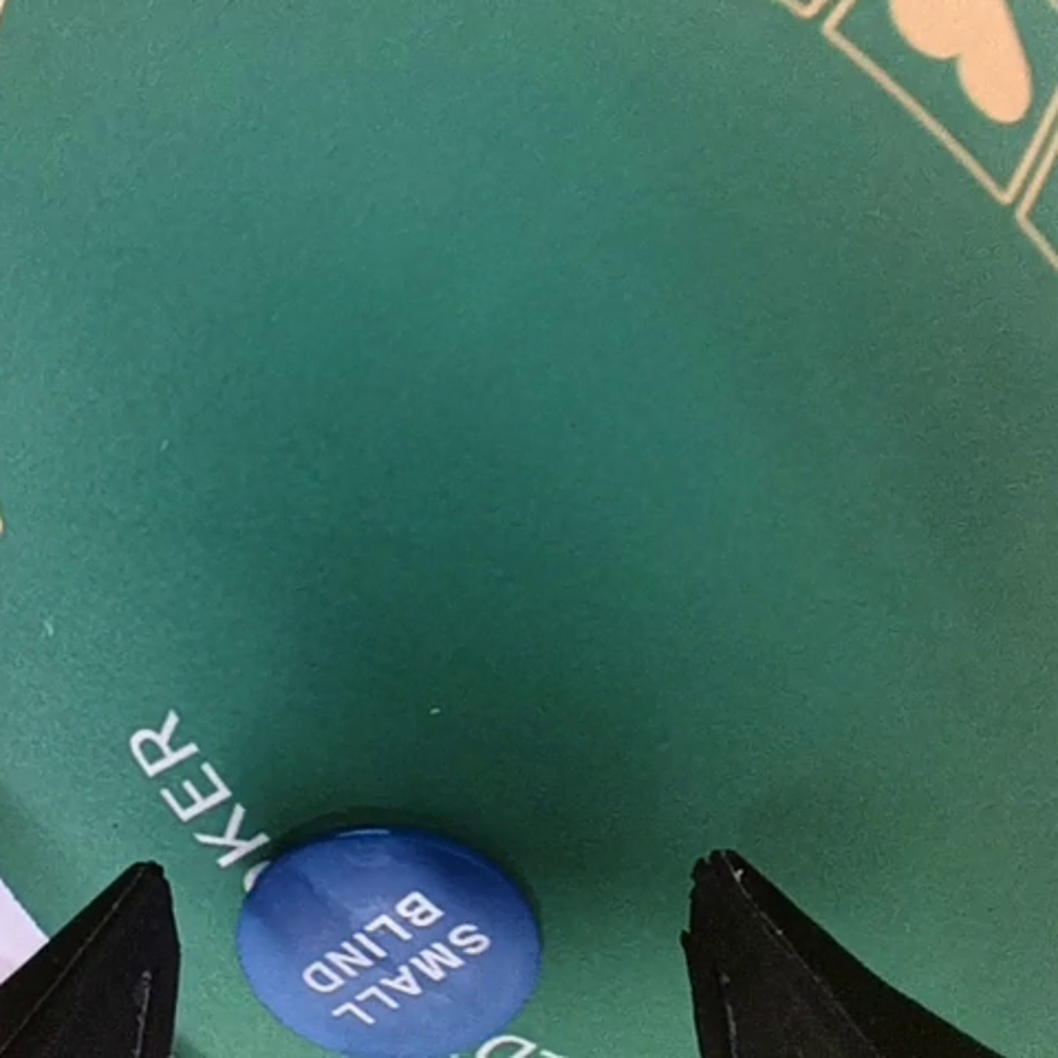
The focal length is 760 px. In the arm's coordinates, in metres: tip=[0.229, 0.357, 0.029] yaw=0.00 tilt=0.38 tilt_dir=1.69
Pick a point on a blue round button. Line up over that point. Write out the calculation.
Blue round button: at (389, 942)
Going straight down, the gripper lands at: (439, 864)
Error right in the picture ≈ -0.008 m
Error up in the picture ≈ -0.015 m
Picture right, in the arm's axes = (cos(yaw), sin(yaw)) = (cos(0.00), sin(0.00)) = (1.000, 0.000)
Picture up, in the arm's axes = (-sin(yaw), cos(yaw)) = (0.000, 1.000)
Move = error right · picture right + error up · picture up = -0.008 · (1.000, 0.000) + (-0.015) · (0.000, 1.000) = (-0.008, -0.015) m
Goal = tip + move = (0.229, 0.357) + (-0.008, -0.015) = (0.221, 0.342) m
Length of the move = √((-0.008)² + (-0.015)²) = 0.017 m
Lined up already (within 0.02 m)? 0.017 < 0.02, so yes
